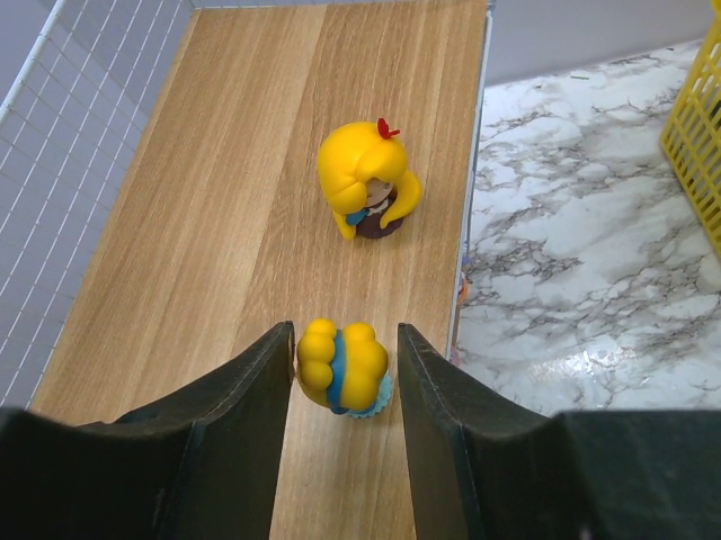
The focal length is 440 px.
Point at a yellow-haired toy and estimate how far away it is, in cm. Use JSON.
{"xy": [344, 376], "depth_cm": 13.6}
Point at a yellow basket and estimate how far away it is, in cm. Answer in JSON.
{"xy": [692, 132], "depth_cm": 55.6}
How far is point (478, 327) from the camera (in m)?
0.596
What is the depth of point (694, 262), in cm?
57.7
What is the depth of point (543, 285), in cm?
60.2
